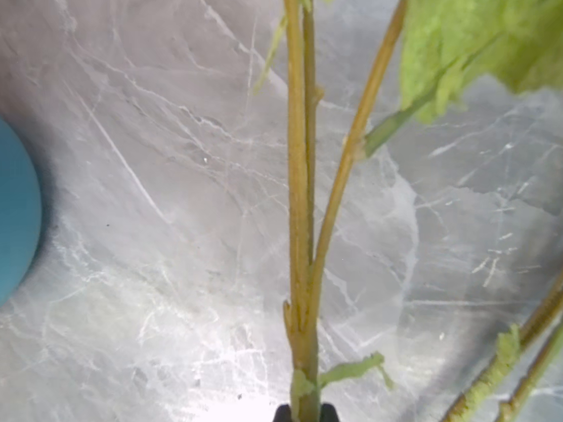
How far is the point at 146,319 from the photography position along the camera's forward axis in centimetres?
15.9

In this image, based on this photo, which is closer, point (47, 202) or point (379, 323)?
point (379, 323)

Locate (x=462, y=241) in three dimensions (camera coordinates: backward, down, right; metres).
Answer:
(-0.143, 0.013, 0.079)

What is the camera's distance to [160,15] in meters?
0.163

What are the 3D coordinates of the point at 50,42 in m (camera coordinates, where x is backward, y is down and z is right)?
(-0.169, -0.072, -0.106)

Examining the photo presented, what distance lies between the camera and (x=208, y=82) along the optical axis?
159 mm

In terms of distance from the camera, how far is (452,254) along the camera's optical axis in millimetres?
143

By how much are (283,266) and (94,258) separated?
0.087m

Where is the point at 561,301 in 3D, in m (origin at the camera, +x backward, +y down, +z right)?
(-0.125, 0.034, 0.111)

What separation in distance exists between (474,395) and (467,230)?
6.3cm

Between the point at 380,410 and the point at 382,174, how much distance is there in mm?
98

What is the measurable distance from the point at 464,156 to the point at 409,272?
5.3 centimetres

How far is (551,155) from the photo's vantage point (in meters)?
0.139

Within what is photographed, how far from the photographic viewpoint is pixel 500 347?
12.3 cm

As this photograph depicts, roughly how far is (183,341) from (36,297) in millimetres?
72

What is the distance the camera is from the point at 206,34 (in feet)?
0.525

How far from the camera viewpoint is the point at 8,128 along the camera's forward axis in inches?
6.13

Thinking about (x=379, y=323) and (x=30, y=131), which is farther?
(x=30, y=131)

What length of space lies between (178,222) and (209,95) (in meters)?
0.055

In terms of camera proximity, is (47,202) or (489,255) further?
(47,202)

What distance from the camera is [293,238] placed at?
0.281 ft
